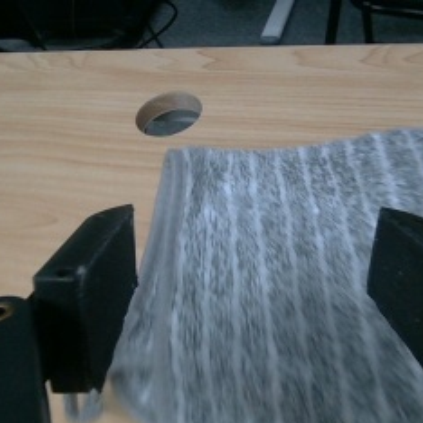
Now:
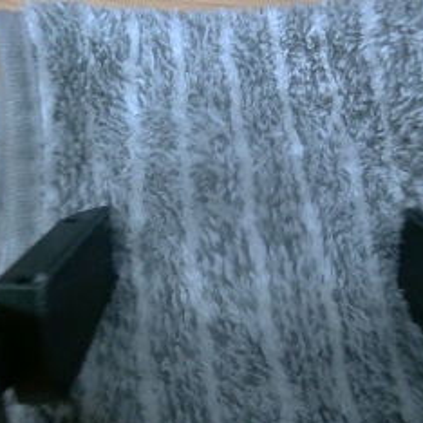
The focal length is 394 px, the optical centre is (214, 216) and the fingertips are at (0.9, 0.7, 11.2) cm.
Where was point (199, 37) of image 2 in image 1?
[263, 161]
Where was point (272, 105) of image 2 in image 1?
[302, 193]
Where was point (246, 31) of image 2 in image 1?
[287, 158]
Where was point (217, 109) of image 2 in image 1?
[273, 195]
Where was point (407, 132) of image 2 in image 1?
[375, 197]
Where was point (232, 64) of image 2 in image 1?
[280, 173]
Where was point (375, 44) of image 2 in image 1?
[352, 159]
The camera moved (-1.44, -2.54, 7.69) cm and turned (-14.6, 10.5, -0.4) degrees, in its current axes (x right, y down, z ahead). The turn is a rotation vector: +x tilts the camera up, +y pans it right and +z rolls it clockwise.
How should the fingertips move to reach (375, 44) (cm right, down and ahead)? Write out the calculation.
Match in image 1: (352, 159)
Lens distortion: small
With the camera's turn undone = (352, 159) rotated by (14.6, -10.5, 0.4) degrees = (282, 56)
Disparity in x = 282 - 375 = -93 px
Pixels from centre = 282 - 214 = 68 px
Depth = (focal length * move right - pixels from centre * move ahead) / disparity = (394 * (-1.44) - 68 * 7.69) / (-93) = (-567.36 - 522.92) / (-93) = -1090.28 / (-93) = 11.7 cm
Right of the camera = (x - centre x) * depth / focal length = (375 - 214) * 11.7 / 394 = 4.8 cm
Down from the camera = (y - centre y) * depth / focal length = (44 - 216) * 11.7 / 394 = -5.1 cm
From the fingertips = (right, down, depth) - fingertips = (4.8, -5.1, 11.7) - (0.9, 0.7, 11.2) = (3.9, -5.8, 0.5) cm
Between the fingers? no
